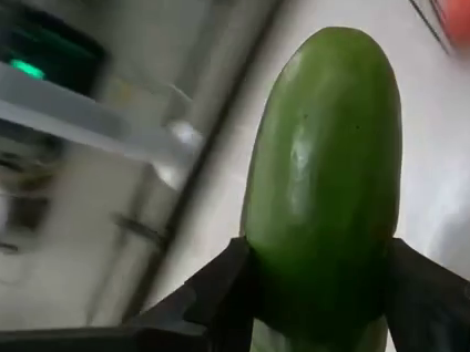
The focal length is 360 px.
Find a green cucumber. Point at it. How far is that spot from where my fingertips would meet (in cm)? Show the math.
Where the fingertips would meet: at (318, 258), depth: about 11.0 cm
Green cucumber: at (322, 196), depth: about 8.9 cm
Forward = object depth - fingertip depth = 8.9 - 11.0 = -2.1 cm
Right of the fingertips: about -0.1 cm
Down from the fingertips: about -1.9 cm
Total distance = sqrt(forward^2 + right^2 + down^2) = sqrt((-2.1)^2 + (-0.1)^2 + (-1.9)^2) = 2.8 cm
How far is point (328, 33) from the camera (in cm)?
9.5
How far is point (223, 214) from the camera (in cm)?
34.4
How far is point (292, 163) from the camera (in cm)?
9.0
